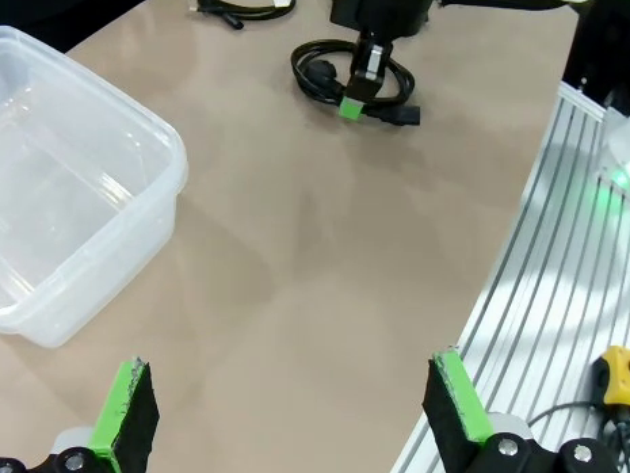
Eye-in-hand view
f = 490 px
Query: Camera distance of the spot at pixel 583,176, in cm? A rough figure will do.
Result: 81 cm
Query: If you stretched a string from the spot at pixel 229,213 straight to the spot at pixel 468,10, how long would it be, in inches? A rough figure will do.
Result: 23 in
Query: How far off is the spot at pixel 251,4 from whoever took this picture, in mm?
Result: 679 mm
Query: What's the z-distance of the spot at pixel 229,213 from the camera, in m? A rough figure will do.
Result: 0.48 m
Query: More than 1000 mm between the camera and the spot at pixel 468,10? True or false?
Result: false
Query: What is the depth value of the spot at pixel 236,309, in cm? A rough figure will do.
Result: 43 cm
